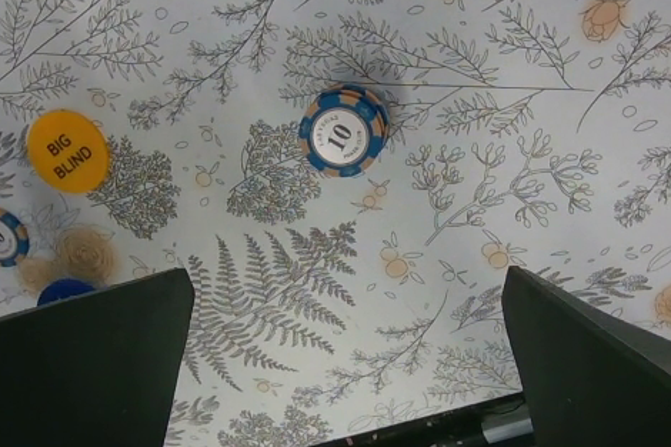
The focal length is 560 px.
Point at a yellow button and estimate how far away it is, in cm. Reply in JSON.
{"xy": [67, 150], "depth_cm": 32.2}
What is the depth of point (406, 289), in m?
0.330
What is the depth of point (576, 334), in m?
0.105
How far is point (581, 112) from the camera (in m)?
0.282
